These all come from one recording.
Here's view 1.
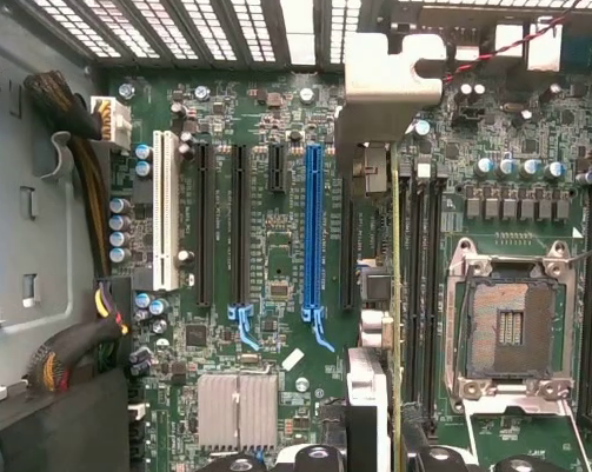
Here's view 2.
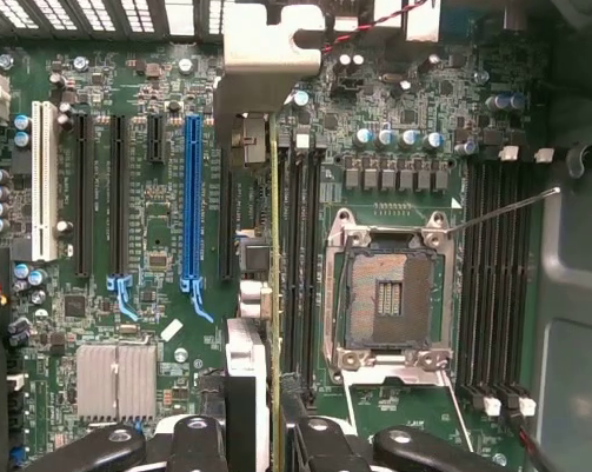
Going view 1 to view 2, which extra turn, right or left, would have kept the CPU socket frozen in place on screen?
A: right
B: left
B
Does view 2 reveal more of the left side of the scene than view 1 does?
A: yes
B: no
B
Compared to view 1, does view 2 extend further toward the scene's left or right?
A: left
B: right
B
